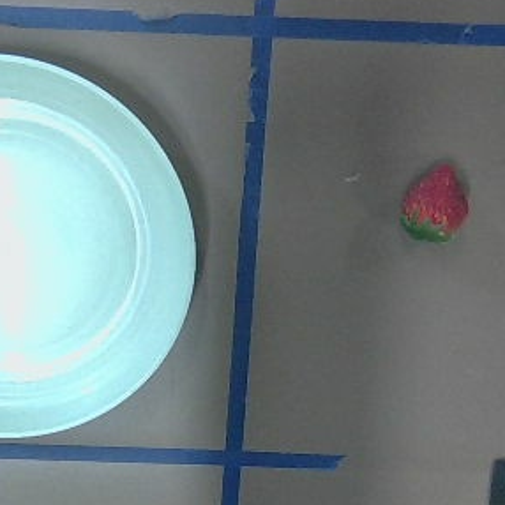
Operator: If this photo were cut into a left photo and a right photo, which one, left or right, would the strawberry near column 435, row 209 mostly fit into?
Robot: right
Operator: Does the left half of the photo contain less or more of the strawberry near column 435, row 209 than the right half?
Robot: less
